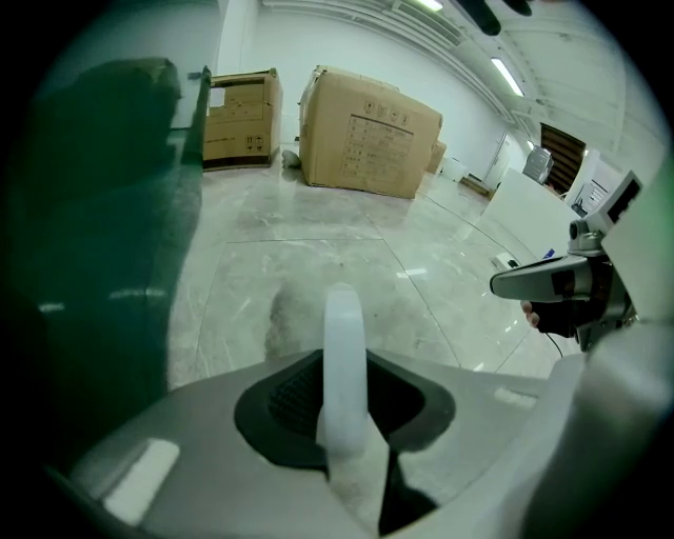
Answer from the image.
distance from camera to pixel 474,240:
58.5 cm
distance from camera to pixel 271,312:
22.5 cm
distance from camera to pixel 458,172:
285.1 cm
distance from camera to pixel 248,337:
19.2 cm
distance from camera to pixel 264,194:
50.3 cm
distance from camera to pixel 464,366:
20.7 cm
